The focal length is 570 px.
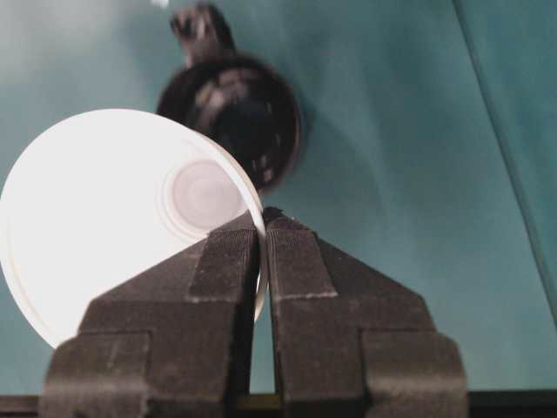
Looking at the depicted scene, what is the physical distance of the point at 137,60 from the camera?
33.1 cm

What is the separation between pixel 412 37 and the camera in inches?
12.16

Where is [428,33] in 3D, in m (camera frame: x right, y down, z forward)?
(0.084, -0.100, 0.308)

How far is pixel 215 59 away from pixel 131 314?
19.7cm

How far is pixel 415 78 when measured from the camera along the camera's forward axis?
0.31m

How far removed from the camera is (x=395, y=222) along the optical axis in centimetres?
32.2

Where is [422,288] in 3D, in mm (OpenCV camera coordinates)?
(84, 41, 324)

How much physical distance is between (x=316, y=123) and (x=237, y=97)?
49mm

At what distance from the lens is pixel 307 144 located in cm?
32.4

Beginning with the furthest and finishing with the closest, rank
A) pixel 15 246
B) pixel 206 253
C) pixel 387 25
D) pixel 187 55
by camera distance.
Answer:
pixel 387 25 > pixel 187 55 > pixel 15 246 > pixel 206 253

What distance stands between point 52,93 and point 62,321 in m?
0.21

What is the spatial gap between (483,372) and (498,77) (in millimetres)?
166

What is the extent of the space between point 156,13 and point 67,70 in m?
0.06

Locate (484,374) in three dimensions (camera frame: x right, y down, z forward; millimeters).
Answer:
(120, 91, 325)

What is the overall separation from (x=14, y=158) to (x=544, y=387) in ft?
1.12

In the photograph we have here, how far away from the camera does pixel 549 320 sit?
0.32 metres

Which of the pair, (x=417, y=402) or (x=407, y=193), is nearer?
(x=417, y=402)

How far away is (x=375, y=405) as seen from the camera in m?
0.07

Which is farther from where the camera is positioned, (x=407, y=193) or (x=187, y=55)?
(x=407, y=193)

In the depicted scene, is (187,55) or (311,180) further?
(311,180)

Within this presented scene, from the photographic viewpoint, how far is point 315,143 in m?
0.32

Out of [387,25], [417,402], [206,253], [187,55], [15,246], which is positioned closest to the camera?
[417,402]

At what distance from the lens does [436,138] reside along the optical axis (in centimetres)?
31.4
